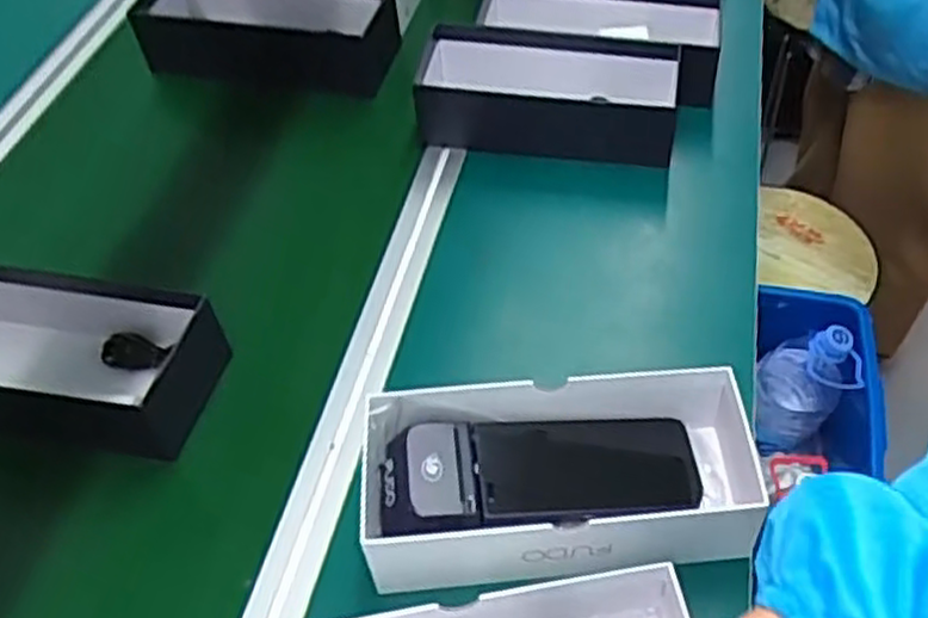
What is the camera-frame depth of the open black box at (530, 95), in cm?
91.6
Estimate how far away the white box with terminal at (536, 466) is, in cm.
63.9
